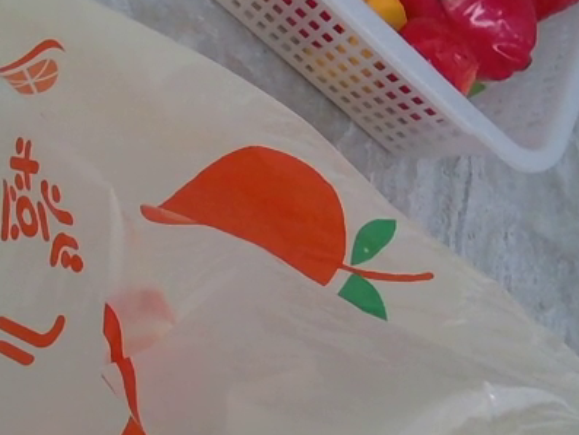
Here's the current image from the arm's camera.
the point at column 70, row 394 observed depth (centimetres):
23.5
distance the point at column 70, row 394 to the point at column 506, row 251 (centimetres):
36.1
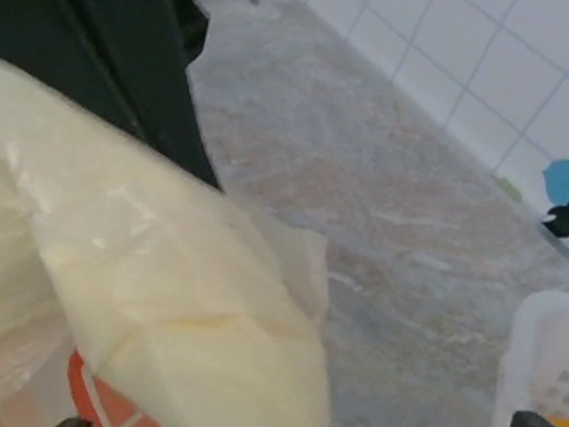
the point at column 548, row 378 observed depth (centimetres):
40.6
distance the point at column 356, row 76 to the point at column 198, row 143 (centimetres):
57.5
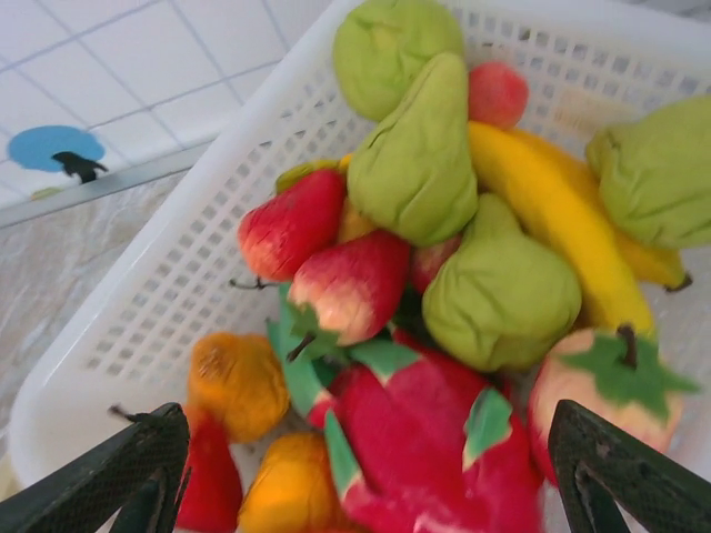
the point at column 456, row 402 observed depth (centimetres):
18.1
distance the point at column 47, row 233 to the point at column 201, row 71 (centimetres):
22.3
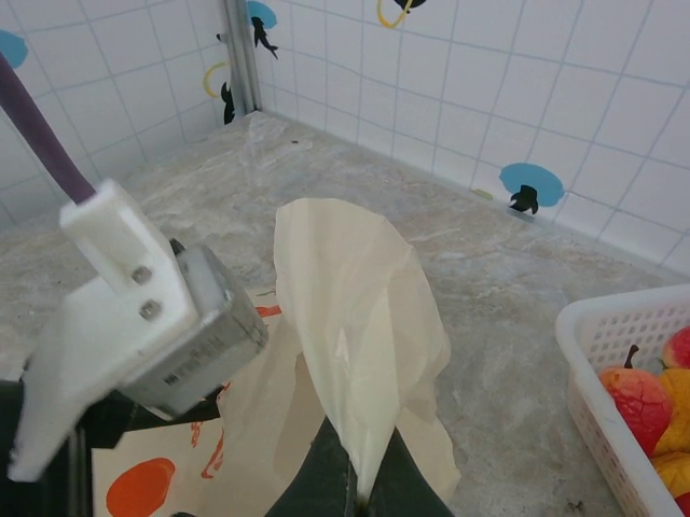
the point at column 380, row 139 observed depth (centimetres):
71.9
distance the point at column 214, row 435 to the point at column 380, row 139 (centimetres):
53.8
